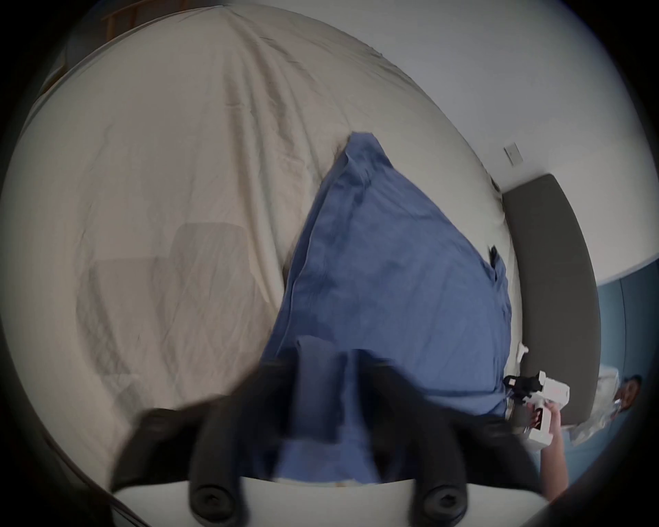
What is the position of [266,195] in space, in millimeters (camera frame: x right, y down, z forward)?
(-56, -60, 159)

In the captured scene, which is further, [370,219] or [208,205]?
[370,219]

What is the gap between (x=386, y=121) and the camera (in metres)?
0.320

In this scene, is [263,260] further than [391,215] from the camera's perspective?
No

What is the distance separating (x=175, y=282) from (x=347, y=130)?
11.16 inches

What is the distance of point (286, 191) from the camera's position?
0.561ft

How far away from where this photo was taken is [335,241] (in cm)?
18.9

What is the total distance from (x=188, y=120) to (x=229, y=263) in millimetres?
165

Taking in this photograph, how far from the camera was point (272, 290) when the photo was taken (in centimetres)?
14.6

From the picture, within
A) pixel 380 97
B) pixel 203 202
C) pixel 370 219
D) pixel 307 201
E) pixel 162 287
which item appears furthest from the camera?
pixel 380 97

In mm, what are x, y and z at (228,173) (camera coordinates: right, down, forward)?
(-89, -80, 145)

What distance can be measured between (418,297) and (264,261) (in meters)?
0.173

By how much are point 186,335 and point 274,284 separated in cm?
7.8

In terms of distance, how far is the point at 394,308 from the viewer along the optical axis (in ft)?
0.631

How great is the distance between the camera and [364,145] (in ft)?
0.793

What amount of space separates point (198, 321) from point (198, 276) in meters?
0.032

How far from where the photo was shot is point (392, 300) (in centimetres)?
19.5

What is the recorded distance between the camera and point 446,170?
1.379 ft

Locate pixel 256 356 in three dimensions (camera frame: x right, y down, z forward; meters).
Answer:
(-0.055, 0.069, 0.130)

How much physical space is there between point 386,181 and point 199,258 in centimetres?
24.6

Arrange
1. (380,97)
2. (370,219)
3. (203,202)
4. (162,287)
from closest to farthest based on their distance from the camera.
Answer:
(162,287) < (203,202) < (370,219) < (380,97)

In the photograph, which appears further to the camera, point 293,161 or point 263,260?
point 293,161

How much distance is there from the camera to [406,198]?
26.6 cm
